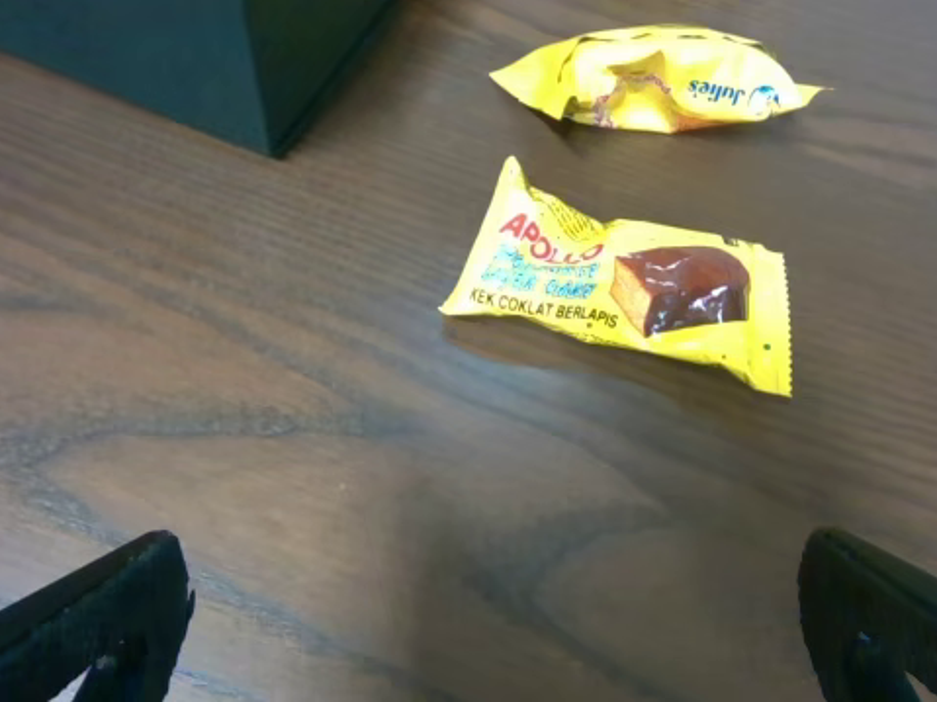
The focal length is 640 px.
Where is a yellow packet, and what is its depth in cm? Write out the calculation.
Location: (660, 290)
Edge pixels: (478, 236), (786, 310)
Apparent size = √((786 − 478)² + (310 − 236)²) = 317 px
Actual size ≈ 10.2 cm
Depth = focal length × actual size ÷ apparent size = 640 × 10.2 ÷ 317 = 20.6 cm
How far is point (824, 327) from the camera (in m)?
0.228
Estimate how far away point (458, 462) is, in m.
0.186
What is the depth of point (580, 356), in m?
0.208
